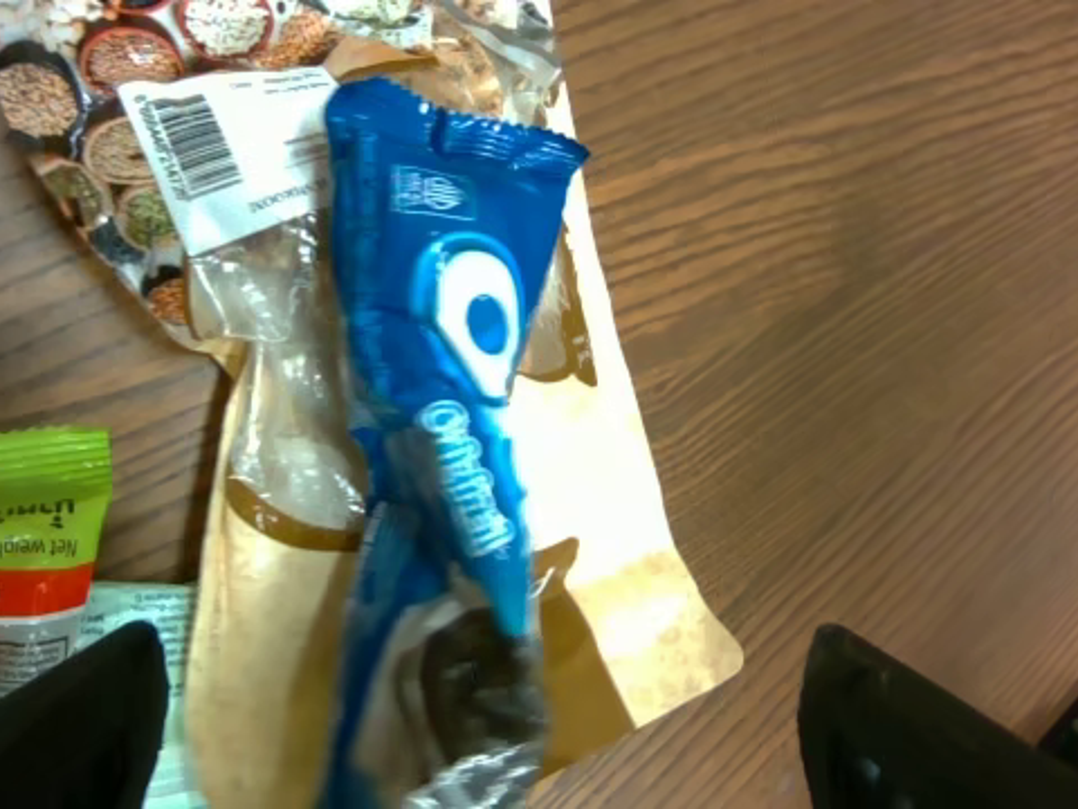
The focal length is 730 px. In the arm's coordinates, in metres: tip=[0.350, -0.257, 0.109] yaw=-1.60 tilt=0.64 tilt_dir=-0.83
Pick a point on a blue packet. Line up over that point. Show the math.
Blue packet: pixel (454, 178)
Where the gripper would land: (292, 535)
Error right in the image ≈ 0.025 m
Error up in the image ≈ 0.080 m
Image right, in the arm's axes = (cos(yaw), sin(yaw)) = (cos(-1.60), sin(-1.60)) = (-0.029, -1.000)
Image up, in the arm's axes = (-sin(yaw), cos(yaw)) = (1.000, -0.029)
Move = error right × image right + error up × image up = 0.025 × (-0.029, -1.000) + 0.080 × (1.000, -0.029) = (0.079, -0.027) m
Goal = tip + move = (0.350, -0.257) + (0.079, -0.027) = (0.429, -0.284) m
Distance to move = √(0.079² + (-0.027)²) = 0.083 m
Already lined up (within 0.02 m)? 0.083 ≥ 0.02, so no
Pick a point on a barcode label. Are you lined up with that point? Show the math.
Barcode label: pixel (185, 115)
Where the gripper would land: (292, 535)
Error right in the image ≈ -0.024 m
Error up in the image ≈ 0.095 m
Image right, in the arm's axes = (cos(yaw), sin(yaw)) = (cos(-1.60), sin(-1.60)) = (-0.029, -1.000)
Image up, in the arm's axes = (-sin(yaw), cos(yaw)) = (1.000, -0.029)
Move = error right × image right + error up × image up = -0.024 × (-0.029, -1.000) + 0.095 × (1.000, -0.029) = (0.096, 0.021) m
Goal = tip + move = (0.350, -0.257) + (0.096, 0.021) = (0.446, -0.236) m
Distance to move = √(0.096² + 0.021²) = 0.098 m
Lined up (within 0.02 m)? 0.098 ≥ 0.02, so no
